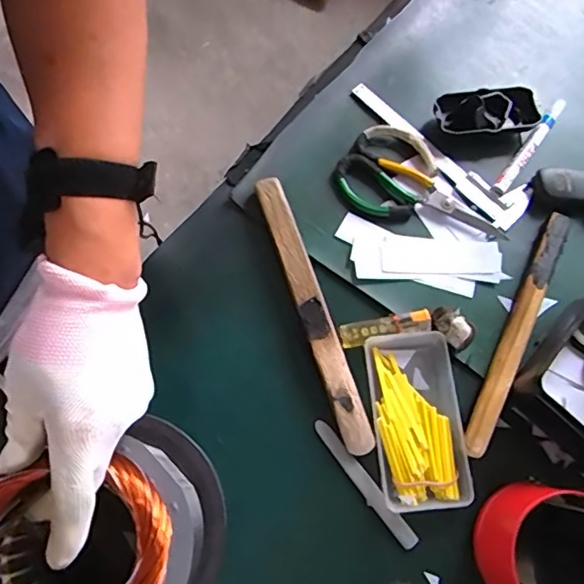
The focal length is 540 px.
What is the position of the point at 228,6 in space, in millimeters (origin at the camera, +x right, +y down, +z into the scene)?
(-191, -854, 1619)

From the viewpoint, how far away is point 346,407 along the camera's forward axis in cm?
49.2

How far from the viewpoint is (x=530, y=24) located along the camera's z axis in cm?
66.9

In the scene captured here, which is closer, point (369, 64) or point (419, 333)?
point (419, 333)

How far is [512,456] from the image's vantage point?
0.505m

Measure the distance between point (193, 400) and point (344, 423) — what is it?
0.474 ft

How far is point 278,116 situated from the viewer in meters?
1.460

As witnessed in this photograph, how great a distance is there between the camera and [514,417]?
20.24 inches

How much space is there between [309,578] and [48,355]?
1.001ft

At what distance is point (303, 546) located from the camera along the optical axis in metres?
0.474

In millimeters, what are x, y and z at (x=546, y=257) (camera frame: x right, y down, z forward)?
(255, -35, 542)

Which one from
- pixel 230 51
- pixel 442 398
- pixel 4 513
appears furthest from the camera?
pixel 230 51

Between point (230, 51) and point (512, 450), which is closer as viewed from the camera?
point (512, 450)

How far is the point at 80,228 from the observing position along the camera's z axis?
0.313 meters

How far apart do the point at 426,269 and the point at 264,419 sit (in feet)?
0.720

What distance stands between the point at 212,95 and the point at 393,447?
1.174 meters

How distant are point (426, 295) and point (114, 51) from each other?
358 millimetres

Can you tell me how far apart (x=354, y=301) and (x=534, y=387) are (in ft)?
0.586

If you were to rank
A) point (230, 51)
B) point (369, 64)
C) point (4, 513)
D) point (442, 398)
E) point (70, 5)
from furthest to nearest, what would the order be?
point (230, 51) > point (369, 64) > point (442, 398) > point (4, 513) > point (70, 5)

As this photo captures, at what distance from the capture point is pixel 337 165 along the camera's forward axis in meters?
0.580

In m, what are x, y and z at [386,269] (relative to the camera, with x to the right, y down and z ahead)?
(0.095, -0.023, 0.546)

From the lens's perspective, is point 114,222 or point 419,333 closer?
point 114,222

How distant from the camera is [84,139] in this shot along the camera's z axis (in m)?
0.314
